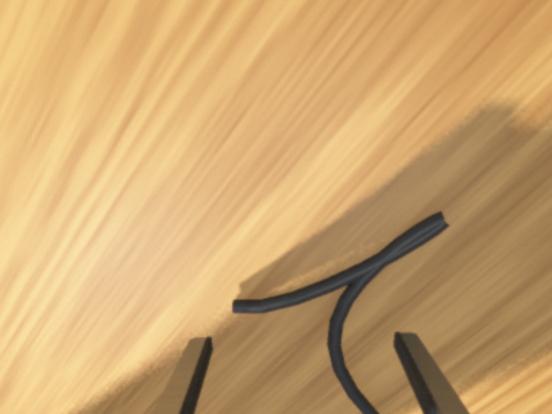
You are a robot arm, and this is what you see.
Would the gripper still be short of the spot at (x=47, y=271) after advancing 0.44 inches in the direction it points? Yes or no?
yes
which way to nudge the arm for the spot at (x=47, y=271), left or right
left
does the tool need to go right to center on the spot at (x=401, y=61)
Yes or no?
yes
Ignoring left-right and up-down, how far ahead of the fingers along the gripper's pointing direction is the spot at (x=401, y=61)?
roughly 2 centimetres
